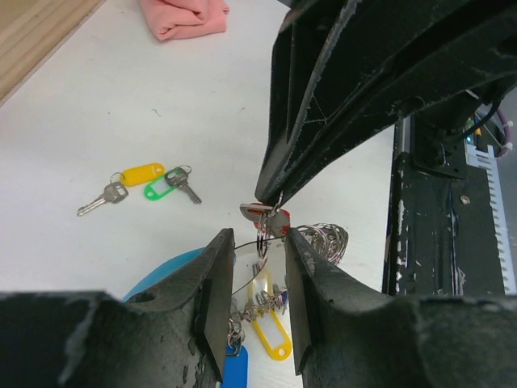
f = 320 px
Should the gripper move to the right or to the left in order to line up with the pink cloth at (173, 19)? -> Left.
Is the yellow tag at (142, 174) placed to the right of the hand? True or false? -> False.
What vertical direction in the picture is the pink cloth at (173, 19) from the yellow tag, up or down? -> Up.
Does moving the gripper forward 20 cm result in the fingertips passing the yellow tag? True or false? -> True.
